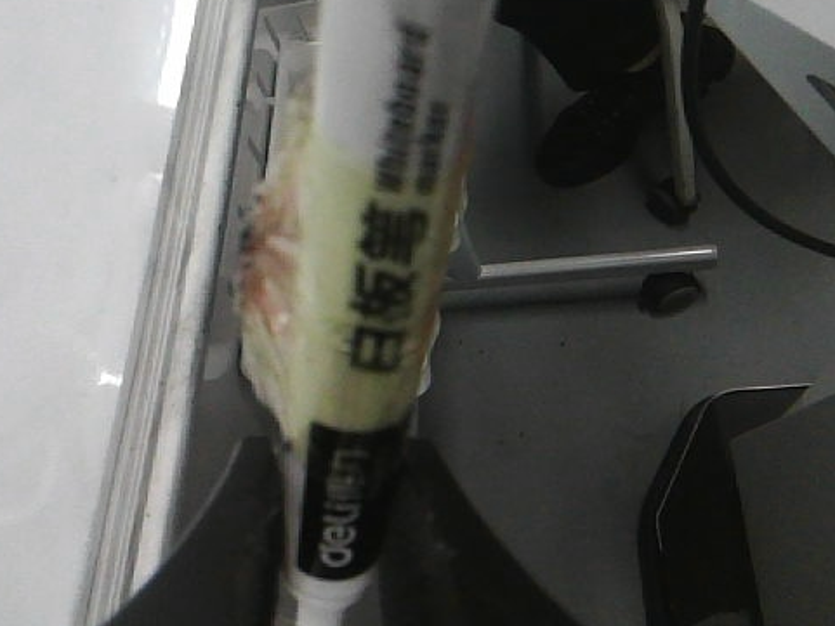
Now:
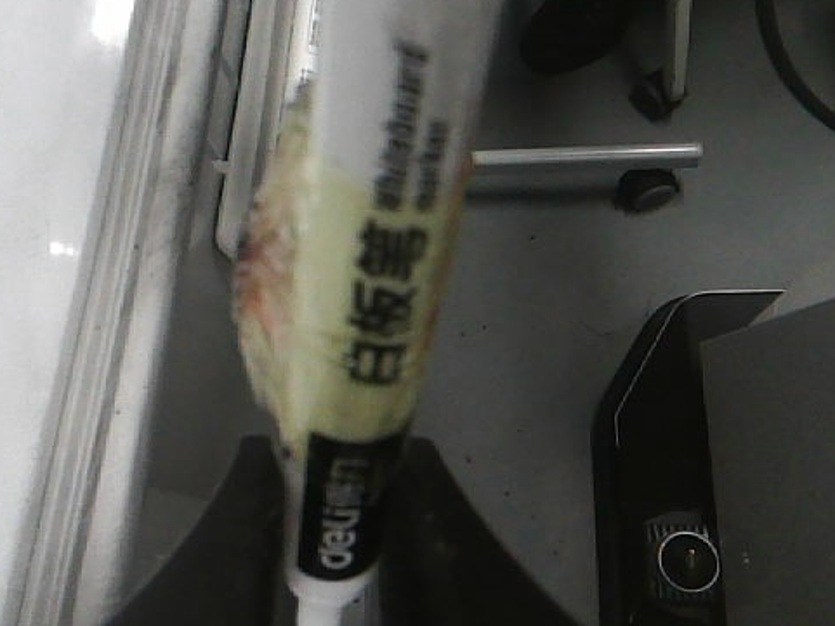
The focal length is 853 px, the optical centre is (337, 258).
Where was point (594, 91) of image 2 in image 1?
[611, 200]
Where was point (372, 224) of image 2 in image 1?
moved
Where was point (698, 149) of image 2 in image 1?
[715, 252]
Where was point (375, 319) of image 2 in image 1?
moved
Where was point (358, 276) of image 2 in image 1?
moved
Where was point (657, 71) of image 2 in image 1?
[668, 180]
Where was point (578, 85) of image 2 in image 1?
[595, 196]
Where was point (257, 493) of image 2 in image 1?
on the gripper
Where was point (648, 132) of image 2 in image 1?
[666, 237]
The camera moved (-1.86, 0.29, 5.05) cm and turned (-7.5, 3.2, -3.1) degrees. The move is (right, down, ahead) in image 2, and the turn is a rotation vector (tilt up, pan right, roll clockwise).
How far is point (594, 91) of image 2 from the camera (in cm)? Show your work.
Match in image 1: (611, 200)
Lens distortion: small
Corrected for the turn = (611, 200) rotated by (7.5, -3.2, 3.1) degrees = (569, 102)
Disparity in x = 569 - 594 = -25 px
Pixels from centre = 569 - 337 = 232 px
Depth = (focal length × move right - pixels from centre × move ahead) / disparity = (853 × (-1.86) - 232 × 5.05) / (-25) = (-1586.58 - 1171.6) / (-25) = -2758.18 / (-25) = 110.3 cm
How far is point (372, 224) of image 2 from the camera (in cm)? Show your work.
Match in image 1: it moved, so can't triangulate
Depth ≈ 7.4 cm
